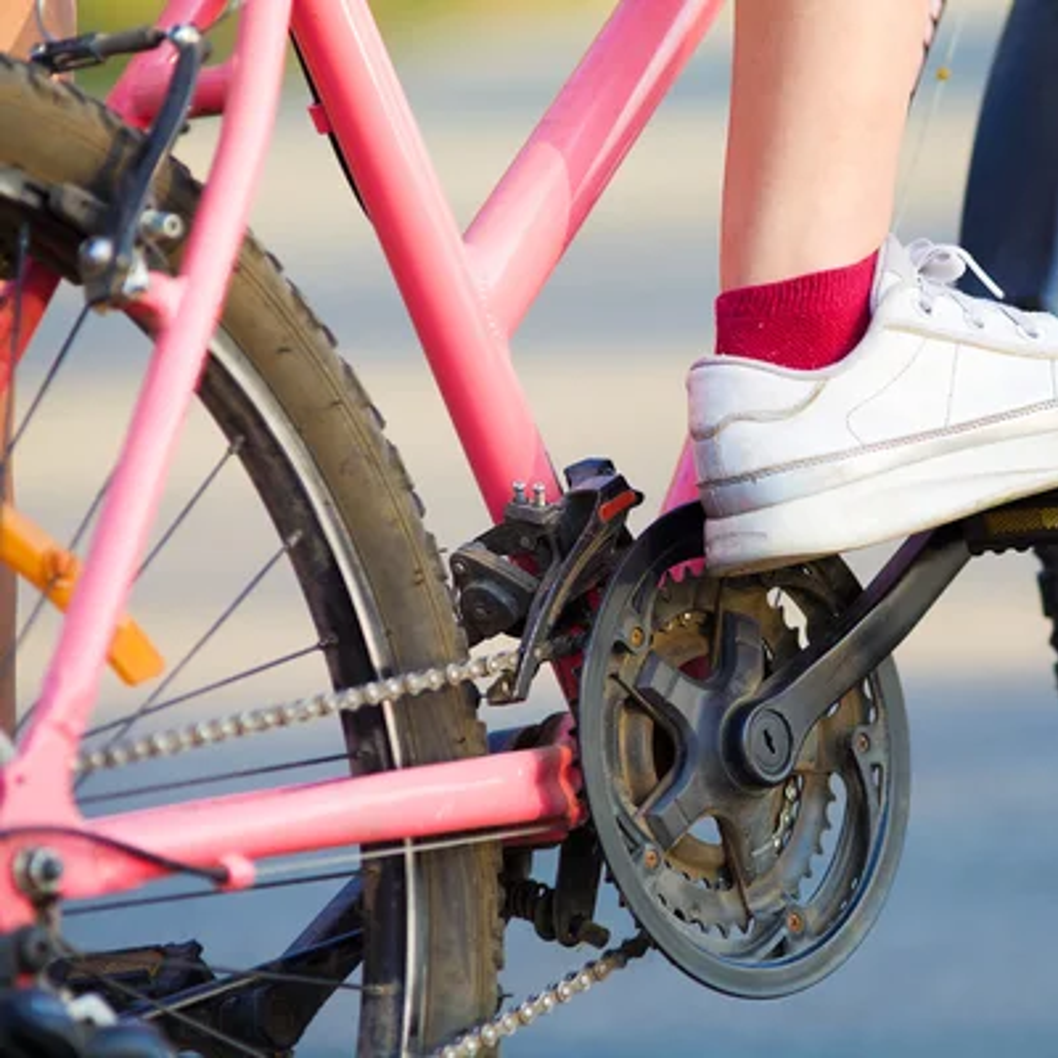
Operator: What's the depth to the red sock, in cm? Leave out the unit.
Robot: 176
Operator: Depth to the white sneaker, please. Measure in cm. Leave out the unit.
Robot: 177
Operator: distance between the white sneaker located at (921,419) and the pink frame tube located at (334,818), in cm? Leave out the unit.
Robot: 33
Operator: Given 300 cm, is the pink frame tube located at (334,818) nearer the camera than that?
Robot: Yes
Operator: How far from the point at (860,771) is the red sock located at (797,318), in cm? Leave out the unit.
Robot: 23
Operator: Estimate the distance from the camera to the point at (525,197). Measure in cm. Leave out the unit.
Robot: 185
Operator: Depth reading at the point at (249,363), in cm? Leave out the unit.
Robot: 167
